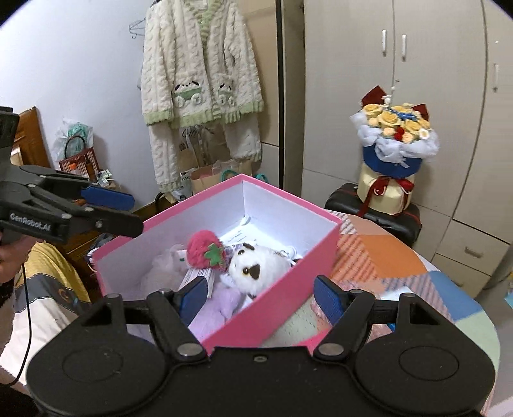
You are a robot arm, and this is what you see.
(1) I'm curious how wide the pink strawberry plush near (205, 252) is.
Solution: 2.1 inches
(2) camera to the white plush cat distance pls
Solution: 11.7 inches
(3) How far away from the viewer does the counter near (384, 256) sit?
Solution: 15.9 inches
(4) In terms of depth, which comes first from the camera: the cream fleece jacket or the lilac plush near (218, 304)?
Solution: the lilac plush
